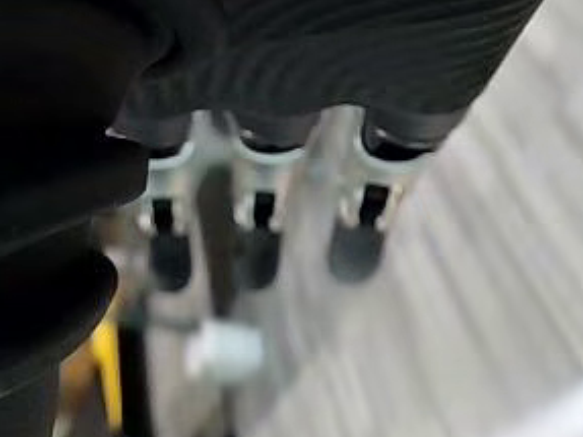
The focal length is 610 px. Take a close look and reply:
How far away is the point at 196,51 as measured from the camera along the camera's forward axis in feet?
0.240

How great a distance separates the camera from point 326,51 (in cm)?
9.2

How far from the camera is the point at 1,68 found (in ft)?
0.156

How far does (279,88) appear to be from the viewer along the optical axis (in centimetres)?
10.1

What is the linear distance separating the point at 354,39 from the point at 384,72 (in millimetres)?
11

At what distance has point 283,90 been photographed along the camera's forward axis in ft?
0.335

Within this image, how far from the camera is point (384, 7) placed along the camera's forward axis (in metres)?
0.084

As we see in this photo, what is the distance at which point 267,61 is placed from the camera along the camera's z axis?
3.64 inches

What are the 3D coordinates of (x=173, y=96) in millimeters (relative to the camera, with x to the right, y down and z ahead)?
(-19, -20, 105)

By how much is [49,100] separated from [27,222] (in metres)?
0.011

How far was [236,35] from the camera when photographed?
84 mm

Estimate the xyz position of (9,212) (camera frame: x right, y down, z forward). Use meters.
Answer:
(-0.024, -0.001, 0.050)

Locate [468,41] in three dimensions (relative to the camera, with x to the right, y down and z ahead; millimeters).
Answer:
(23, -23, 94)

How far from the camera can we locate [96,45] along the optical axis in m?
0.056
